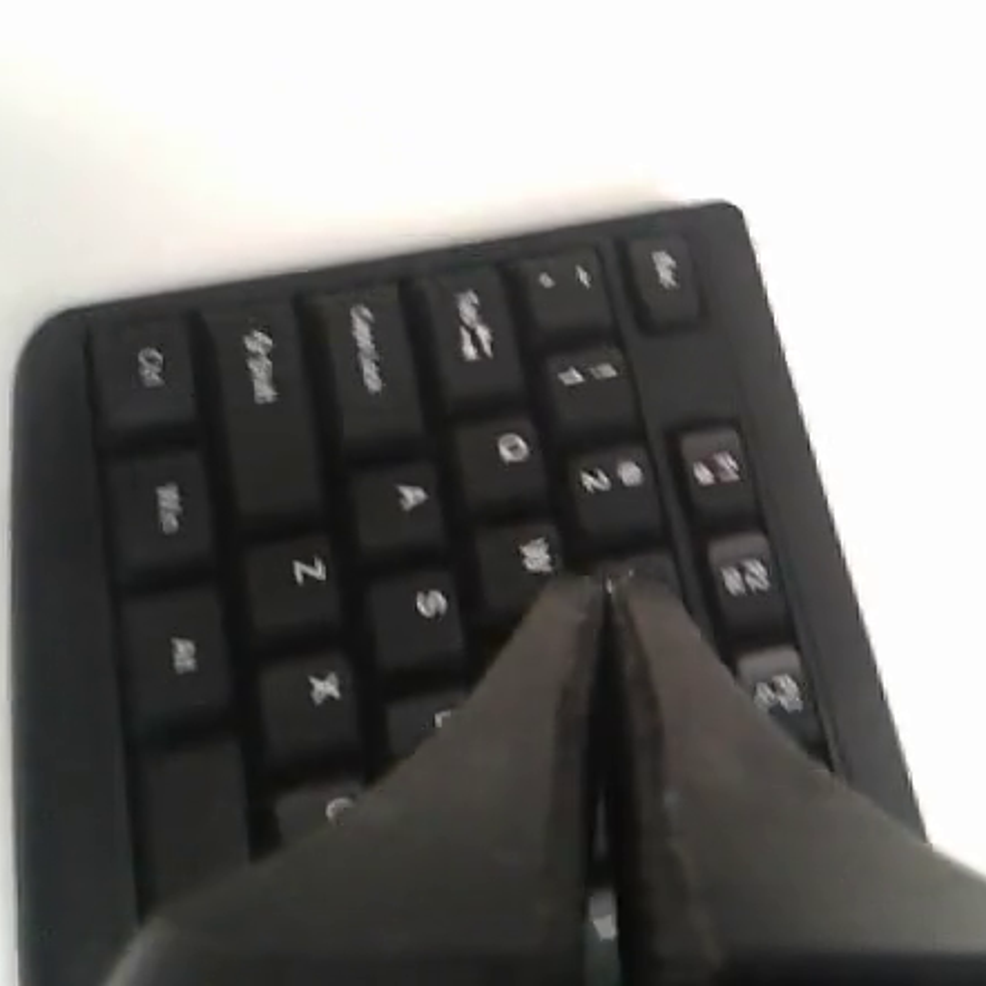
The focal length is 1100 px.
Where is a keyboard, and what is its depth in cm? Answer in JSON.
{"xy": [304, 489], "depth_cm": 18.9}
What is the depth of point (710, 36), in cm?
24.8
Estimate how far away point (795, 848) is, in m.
0.065
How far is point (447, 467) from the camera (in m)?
0.193
